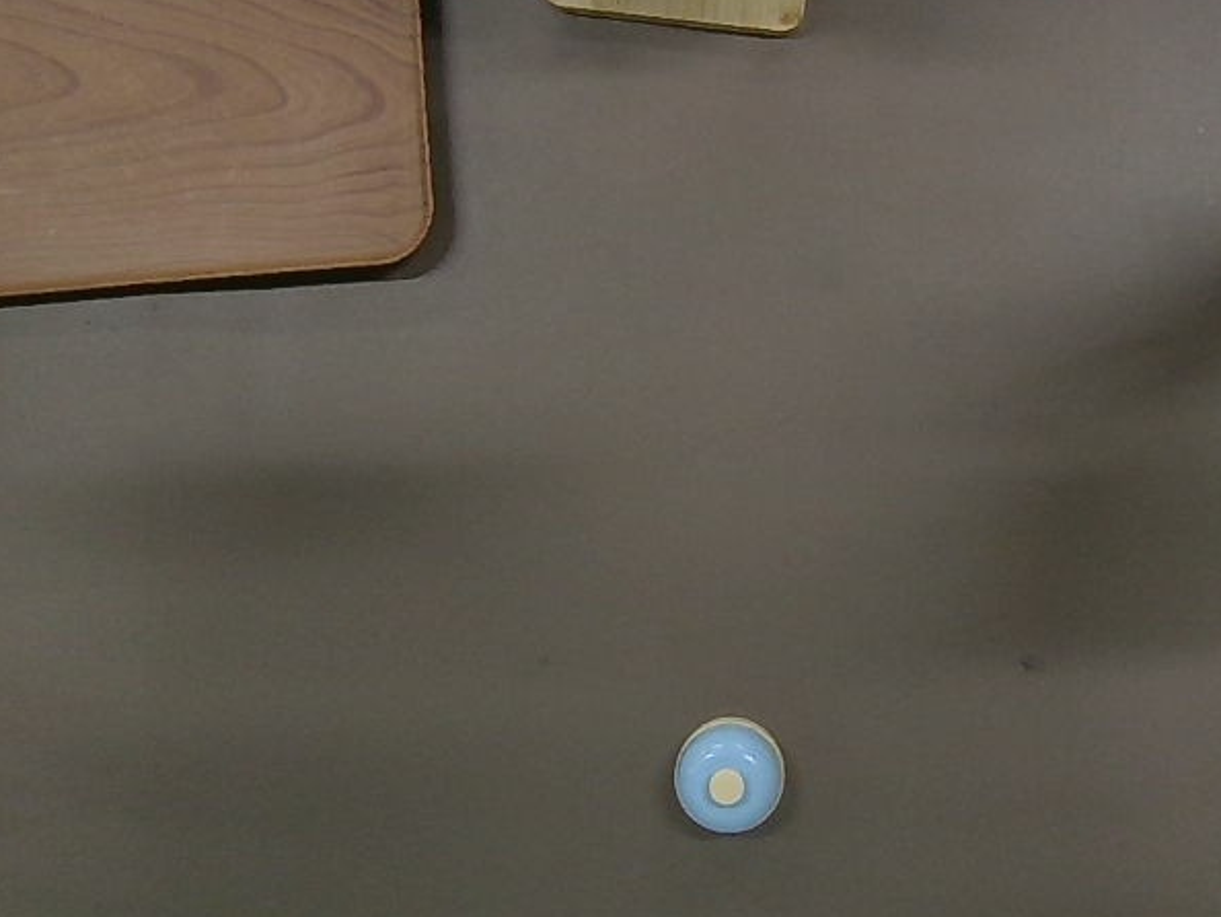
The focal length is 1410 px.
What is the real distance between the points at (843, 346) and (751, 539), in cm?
12.8
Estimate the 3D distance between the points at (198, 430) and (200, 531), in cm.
6.0
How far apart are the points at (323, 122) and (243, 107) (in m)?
0.049
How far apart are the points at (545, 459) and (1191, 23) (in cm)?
48.0
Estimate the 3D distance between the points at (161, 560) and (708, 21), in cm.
46.1
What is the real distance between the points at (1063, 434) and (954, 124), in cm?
20.2
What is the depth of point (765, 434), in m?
0.847
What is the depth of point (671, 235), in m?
0.858
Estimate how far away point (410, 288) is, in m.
0.853
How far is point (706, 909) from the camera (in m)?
0.820
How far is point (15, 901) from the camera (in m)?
0.814
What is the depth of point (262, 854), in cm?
81.9
